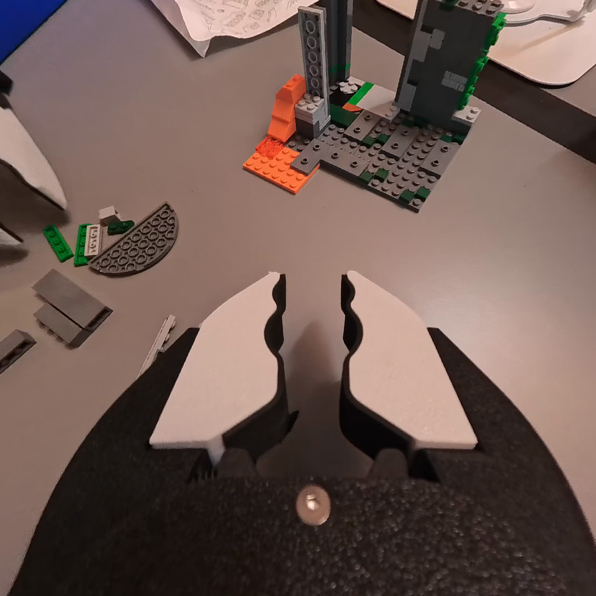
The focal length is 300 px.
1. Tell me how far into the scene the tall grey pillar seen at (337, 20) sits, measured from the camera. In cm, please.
About 21.6 cm.
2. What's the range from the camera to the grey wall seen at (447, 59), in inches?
It's 7.5 in away.
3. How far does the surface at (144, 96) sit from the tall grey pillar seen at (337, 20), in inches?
Approximately 6.8 in.
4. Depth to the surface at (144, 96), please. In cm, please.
About 26.8 cm.
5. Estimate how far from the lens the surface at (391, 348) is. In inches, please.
The surface at (391, 348) sits about 3.4 in away.
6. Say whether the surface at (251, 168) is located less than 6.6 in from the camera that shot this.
no
